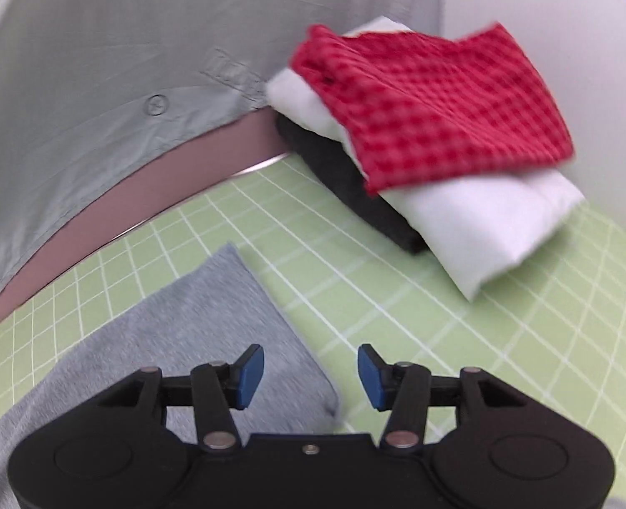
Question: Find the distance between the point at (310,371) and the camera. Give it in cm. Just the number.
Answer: 18.6

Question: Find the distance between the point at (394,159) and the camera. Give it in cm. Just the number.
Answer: 19.4

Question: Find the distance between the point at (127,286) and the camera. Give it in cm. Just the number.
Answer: 26.1

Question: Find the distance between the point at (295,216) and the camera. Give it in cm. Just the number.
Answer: 31.1

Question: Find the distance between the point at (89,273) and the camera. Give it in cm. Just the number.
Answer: 28.1

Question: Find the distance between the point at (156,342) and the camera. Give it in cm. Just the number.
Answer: 21.2

